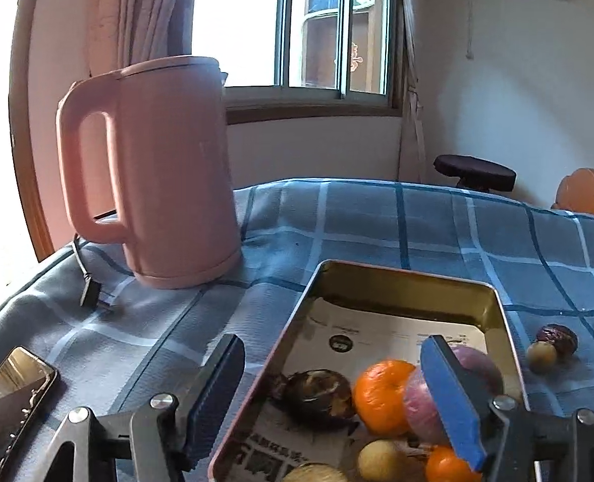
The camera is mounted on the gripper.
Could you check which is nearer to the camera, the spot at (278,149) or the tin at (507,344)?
The tin at (507,344)
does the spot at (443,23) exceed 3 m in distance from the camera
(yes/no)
No
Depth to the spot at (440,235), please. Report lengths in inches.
14.5 in
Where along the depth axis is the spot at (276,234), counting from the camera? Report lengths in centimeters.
39.0 cm
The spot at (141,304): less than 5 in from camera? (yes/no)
No
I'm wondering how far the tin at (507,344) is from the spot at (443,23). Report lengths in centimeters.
281.8 cm
